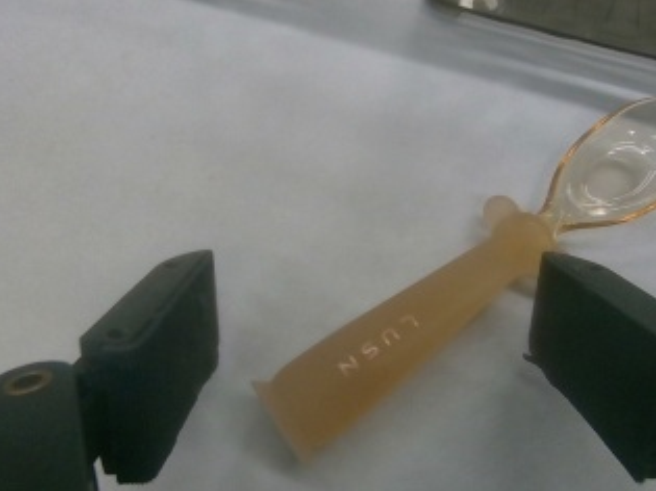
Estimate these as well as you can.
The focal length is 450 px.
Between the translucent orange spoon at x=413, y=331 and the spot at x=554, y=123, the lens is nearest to the translucent orange spoon at x=413, y=331.
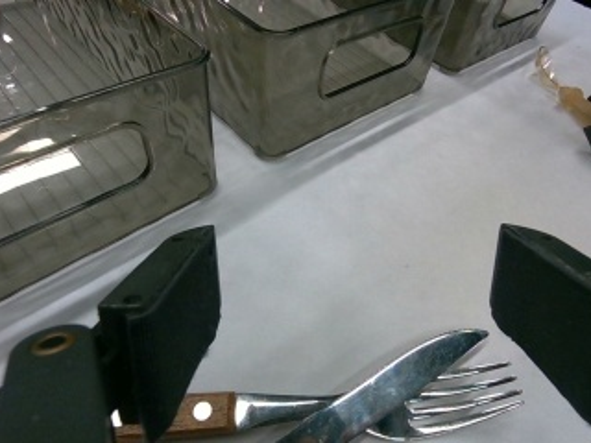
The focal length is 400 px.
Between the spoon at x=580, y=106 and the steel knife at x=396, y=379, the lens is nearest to the steel knife.
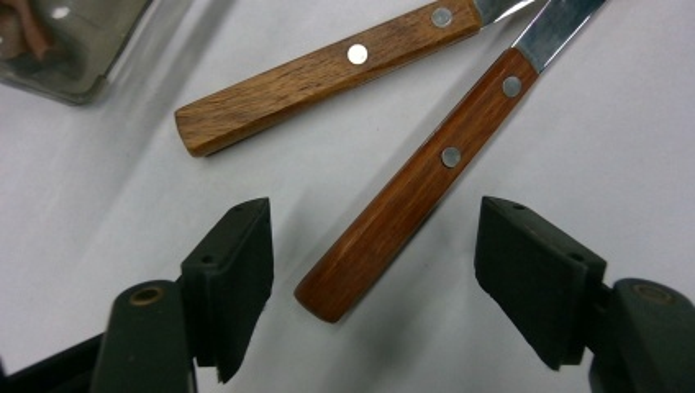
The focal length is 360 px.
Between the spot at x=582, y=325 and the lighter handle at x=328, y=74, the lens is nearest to the spot at x=582, y=325.
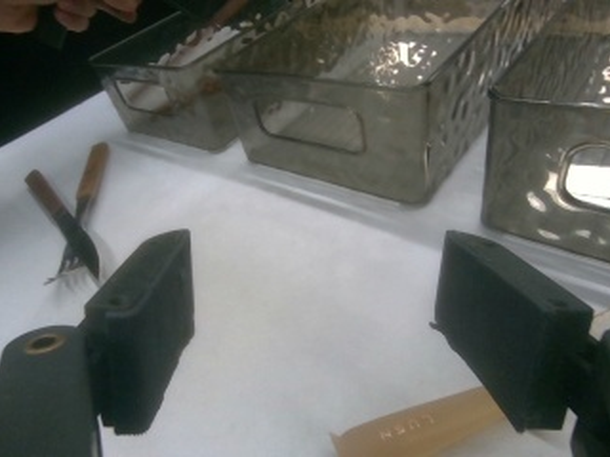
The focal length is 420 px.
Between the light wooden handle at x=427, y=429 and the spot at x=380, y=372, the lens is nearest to the light wooden handle at x=427, y=429.
